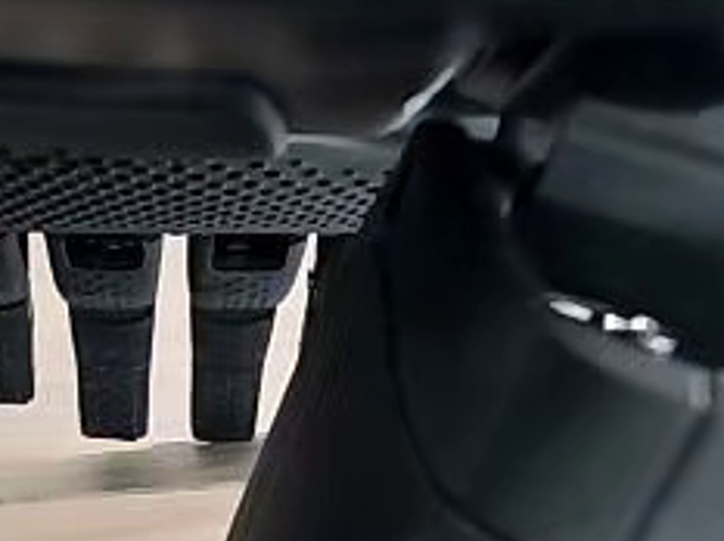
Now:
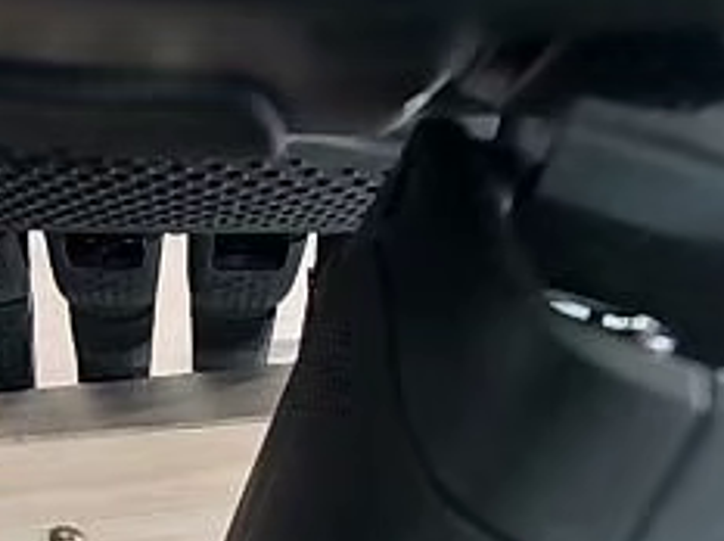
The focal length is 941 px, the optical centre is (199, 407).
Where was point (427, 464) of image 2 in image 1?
on the gripper
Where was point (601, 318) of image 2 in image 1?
on the gripper
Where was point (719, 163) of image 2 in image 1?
on the gripper
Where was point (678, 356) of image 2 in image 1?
on the gripper
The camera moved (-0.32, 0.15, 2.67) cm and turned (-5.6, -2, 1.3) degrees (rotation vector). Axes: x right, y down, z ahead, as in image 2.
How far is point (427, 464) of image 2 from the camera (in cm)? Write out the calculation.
In image 1: it moves with the camera, so can't triangulate
Estimated depth: about 5.5 cm
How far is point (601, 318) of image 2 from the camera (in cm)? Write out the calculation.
In image 1: it moves with the camera, so can't triangulate
Estimated depth: about 5.6 cm
